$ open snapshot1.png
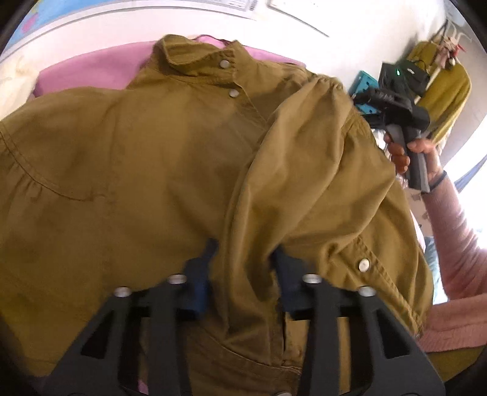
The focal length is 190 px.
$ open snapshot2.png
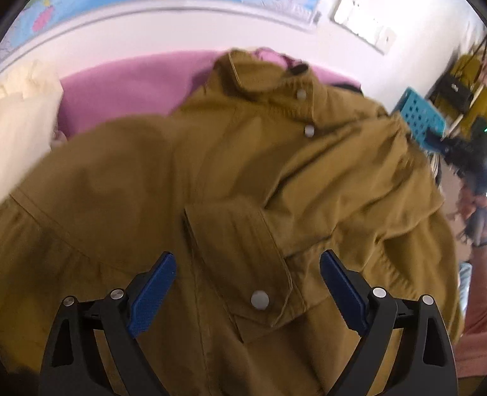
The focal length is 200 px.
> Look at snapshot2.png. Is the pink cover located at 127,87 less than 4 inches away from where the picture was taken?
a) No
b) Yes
a) No
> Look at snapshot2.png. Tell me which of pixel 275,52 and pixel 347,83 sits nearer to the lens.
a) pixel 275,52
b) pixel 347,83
a) pixel 275,52
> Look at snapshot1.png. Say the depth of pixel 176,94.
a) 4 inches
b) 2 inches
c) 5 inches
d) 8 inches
d) 8 inches
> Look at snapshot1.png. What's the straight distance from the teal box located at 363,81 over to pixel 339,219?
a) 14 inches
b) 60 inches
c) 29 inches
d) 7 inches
c) 29 inches
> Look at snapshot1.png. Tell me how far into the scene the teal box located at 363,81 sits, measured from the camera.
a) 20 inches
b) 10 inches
a) 20 inches
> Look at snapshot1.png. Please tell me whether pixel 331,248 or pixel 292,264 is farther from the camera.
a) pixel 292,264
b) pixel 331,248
b) pixel 331,248
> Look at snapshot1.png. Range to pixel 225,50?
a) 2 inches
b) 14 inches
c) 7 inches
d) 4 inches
c) 7 inches
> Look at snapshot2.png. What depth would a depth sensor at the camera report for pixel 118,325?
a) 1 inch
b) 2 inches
b) 2 inches
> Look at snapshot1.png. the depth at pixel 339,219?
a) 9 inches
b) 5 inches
b) 5 inches
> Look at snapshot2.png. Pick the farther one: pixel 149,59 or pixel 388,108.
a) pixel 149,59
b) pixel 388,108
b) pixel 388,108
